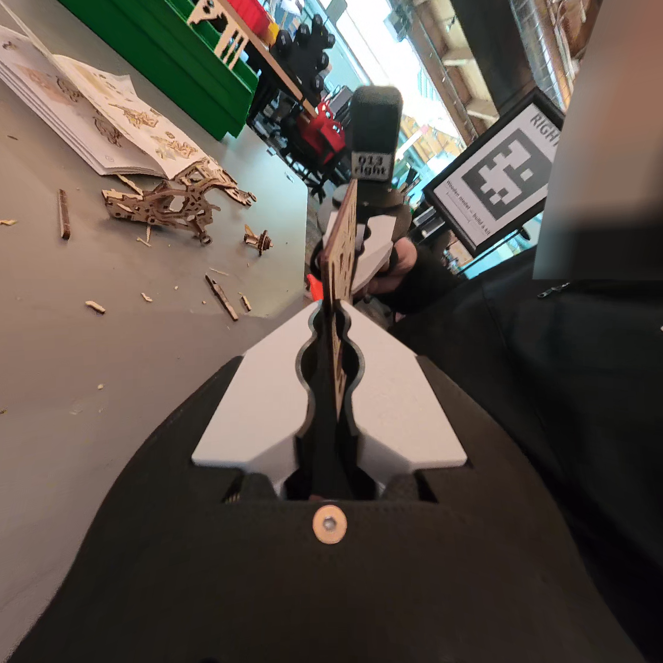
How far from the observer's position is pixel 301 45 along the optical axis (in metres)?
1.484

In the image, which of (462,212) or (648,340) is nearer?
(648,340)

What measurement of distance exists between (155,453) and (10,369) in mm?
146

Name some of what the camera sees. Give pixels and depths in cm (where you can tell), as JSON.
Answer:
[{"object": "partly built wooden model", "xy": [168, 208]}, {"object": "thin wooden parts sheet", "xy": [340, 251]}, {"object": "green bin", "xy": [172, 61], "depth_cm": 42.5}, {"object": "marker board", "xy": [502, 172], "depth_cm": 68.5}, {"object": "grey table", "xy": [89, 358], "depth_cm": 17.0}, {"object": "open instruction booklet", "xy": [89, 118], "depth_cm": 27.1}]

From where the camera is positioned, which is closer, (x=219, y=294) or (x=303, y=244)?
(x=219, y=294)

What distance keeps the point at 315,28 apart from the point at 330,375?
80.34 inches

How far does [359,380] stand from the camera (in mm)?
84

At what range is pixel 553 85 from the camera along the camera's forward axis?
3.067 metres

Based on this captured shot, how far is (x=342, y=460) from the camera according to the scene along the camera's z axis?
282 mm

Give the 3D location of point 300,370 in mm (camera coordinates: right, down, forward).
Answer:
(-10, 12, 90)

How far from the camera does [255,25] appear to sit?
1344 millimetres

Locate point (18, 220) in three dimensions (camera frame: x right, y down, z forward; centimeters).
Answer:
(-20.9, -7.4, 18.5)

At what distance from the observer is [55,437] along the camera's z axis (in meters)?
0.140

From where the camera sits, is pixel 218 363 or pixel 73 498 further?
pixel 218 363

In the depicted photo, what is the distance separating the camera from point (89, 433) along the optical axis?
151 mm

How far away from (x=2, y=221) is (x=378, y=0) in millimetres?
6860

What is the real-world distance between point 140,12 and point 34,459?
22.69 inches

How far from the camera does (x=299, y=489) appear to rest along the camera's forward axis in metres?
0.229
